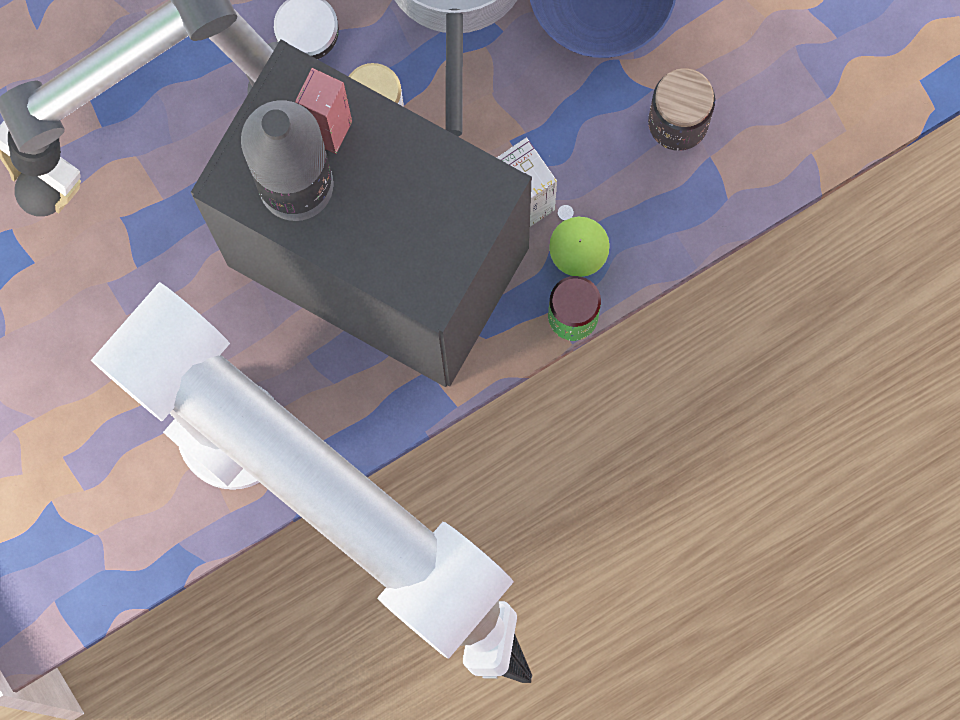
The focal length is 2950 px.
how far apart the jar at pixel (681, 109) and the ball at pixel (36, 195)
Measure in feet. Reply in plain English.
It comes to 2.7 feet.
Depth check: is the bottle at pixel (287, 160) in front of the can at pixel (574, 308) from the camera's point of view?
yes
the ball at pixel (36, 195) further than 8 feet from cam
yes
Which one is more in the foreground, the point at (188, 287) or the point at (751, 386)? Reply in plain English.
The closer one is the point at (188, 287).
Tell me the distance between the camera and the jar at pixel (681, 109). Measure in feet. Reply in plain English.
Roughly 12.4 feet from the viewpoint.
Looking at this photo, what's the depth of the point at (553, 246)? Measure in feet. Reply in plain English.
12.6 feet, roughly.
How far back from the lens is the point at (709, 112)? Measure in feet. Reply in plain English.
Close to 12.4 feet.
